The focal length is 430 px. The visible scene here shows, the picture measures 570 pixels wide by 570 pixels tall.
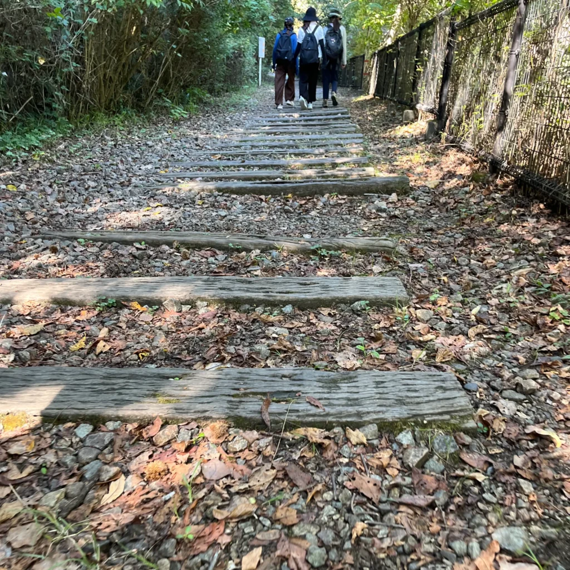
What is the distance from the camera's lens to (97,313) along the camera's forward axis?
2.64m

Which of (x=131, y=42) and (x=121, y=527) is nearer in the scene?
(x=121, y=527)

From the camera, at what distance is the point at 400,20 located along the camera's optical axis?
36.3 ft

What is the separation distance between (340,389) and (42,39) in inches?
270

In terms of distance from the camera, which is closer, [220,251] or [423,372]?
[423,372]

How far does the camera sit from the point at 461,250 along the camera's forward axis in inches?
133

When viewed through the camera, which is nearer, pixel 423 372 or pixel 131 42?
pixel 423 372

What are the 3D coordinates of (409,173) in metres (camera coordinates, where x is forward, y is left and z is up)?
(5.31, -1.54, 1.38)

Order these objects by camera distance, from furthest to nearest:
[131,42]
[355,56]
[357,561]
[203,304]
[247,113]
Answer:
[355,56] > [247,113] > [131,42] > [203,304] > [357,561]

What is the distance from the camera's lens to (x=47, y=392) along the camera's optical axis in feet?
6.07

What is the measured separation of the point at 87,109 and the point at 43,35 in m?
1.49

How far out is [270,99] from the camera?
624 inches

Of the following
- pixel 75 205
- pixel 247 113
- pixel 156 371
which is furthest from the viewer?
pixel 247 113

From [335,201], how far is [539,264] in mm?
2181

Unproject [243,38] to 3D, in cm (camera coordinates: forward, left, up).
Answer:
(1589, 154, 917)

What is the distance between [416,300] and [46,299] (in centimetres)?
234

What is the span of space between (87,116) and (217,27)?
5.86 m

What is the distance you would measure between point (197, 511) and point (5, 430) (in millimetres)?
871

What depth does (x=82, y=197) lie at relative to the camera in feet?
15.8

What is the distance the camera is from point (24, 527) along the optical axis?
1342mm

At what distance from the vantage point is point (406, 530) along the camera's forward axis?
4.53ft

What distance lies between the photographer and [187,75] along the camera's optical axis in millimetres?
11359

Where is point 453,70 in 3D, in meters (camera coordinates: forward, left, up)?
(6.02, -2.38, 3.02)
